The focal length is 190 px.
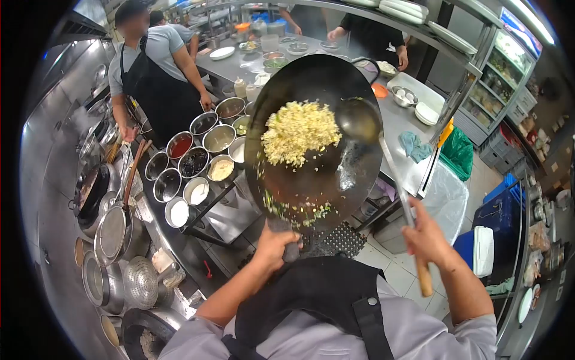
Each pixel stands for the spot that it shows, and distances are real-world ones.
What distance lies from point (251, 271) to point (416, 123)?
1.00 metres

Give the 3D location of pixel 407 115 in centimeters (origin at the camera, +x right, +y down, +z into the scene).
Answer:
(57.0, -34.1, 86.5)

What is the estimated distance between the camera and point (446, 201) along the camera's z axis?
37.73 inches

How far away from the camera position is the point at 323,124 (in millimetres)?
466

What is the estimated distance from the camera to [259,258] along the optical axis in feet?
1.13

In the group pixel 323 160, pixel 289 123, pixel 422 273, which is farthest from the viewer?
pixel 323 160

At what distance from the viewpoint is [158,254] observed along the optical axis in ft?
1.60

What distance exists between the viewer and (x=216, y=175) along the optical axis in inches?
26.69

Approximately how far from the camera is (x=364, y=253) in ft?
4.35

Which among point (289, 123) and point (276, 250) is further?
point (289, 123)

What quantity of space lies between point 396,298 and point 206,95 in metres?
1.34

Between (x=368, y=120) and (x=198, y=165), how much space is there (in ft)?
2.18

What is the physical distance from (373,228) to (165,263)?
133.4 cm

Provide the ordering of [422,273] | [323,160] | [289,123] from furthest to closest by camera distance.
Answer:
[323,160] > [289,123] > [422,273]

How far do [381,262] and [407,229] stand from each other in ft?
4.02

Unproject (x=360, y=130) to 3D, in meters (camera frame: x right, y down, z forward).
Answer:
(0.156, -0.130, 0.489)

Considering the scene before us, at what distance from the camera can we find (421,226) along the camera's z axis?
0.946 ft

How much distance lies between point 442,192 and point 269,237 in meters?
1.14

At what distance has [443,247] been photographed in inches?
9.52

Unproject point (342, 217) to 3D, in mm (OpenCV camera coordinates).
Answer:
(117, 124, 552)

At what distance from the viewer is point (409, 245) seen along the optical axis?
0.985 ft
